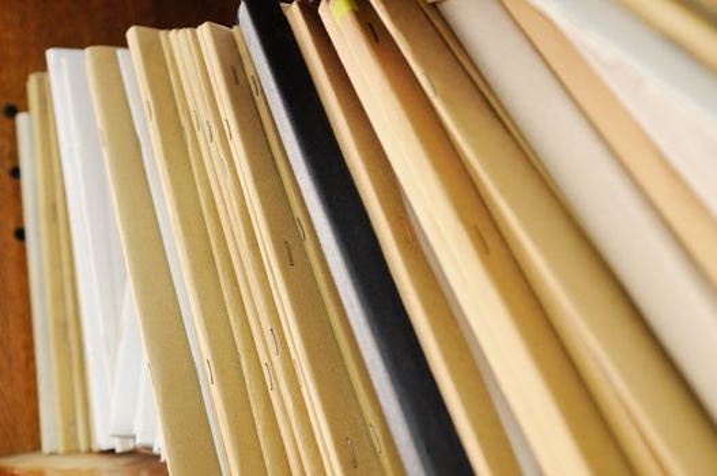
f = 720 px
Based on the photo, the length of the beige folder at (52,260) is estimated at 29.7 cm.
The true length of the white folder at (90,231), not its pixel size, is 28.3 cm.
